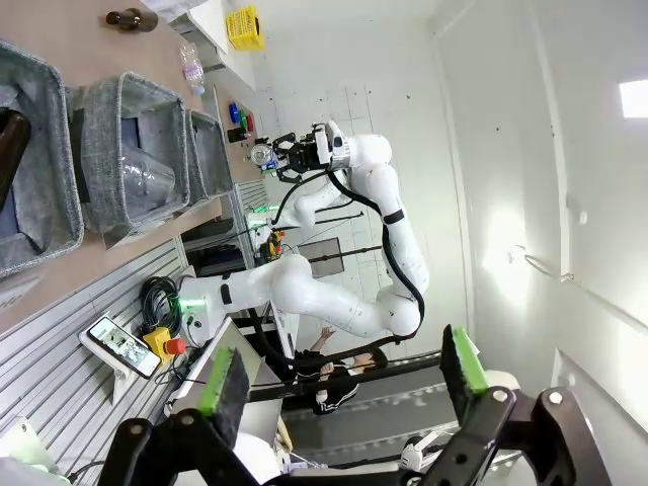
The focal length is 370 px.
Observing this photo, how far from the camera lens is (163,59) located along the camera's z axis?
767mm

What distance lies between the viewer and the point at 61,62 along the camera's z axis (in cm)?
39.0

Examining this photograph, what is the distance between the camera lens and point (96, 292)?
0.641m

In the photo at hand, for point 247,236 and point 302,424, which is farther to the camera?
point 302,424

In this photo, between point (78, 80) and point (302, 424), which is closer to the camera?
point (78, 80)

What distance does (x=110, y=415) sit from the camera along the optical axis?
1.911 ft

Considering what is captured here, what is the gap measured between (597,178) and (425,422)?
276.0 cm

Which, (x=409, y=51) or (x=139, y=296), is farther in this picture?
(x=409, y=51)

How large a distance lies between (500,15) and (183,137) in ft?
8.330

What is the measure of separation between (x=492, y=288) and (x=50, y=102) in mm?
3776

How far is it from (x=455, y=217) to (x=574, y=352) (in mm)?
2204

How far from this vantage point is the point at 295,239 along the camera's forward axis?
361.4 cm

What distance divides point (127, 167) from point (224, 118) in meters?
1.735

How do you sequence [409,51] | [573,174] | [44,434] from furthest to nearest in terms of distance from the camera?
1. [409,51]
2. [573,174]
3. [44,434]

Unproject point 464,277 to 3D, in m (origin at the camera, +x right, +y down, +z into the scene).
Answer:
(1.674, 0.340, 4.140)

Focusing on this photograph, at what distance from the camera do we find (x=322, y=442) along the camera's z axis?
10.822 ft

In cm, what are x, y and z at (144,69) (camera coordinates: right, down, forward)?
(-39.1, -39.3, 66.7)

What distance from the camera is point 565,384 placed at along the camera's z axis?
2.216m

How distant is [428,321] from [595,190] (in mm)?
2943

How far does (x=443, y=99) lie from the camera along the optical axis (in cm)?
363.9

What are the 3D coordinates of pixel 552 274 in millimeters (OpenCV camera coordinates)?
(1637, 182, 2267)

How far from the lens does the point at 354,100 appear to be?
3735 mm

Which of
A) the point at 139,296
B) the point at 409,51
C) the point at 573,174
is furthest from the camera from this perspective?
the point at 409,51
